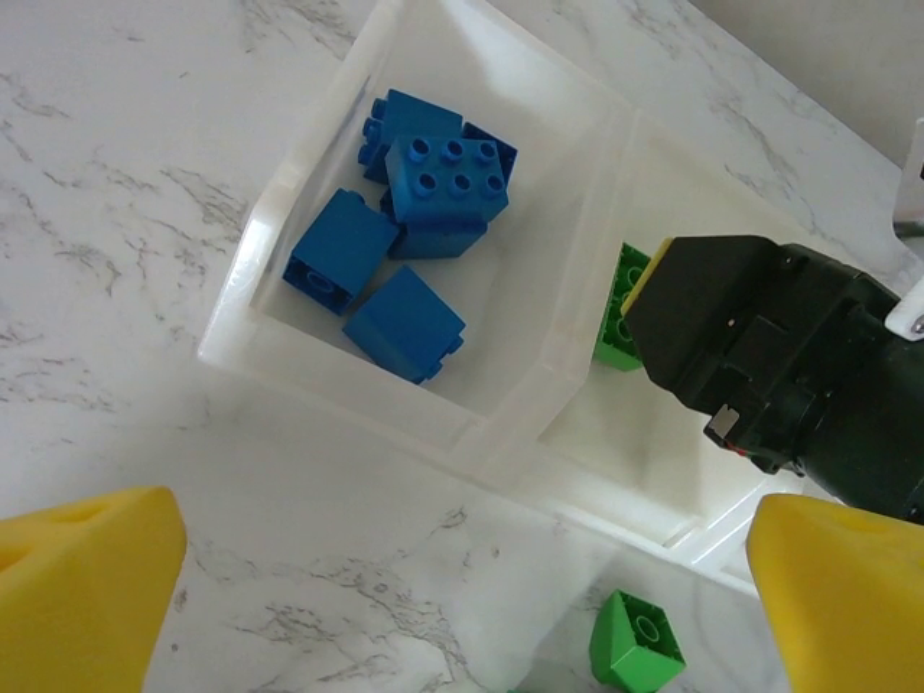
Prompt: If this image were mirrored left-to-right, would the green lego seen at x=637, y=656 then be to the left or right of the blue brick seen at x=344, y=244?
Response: left

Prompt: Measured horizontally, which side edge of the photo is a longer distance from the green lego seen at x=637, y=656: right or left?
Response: left

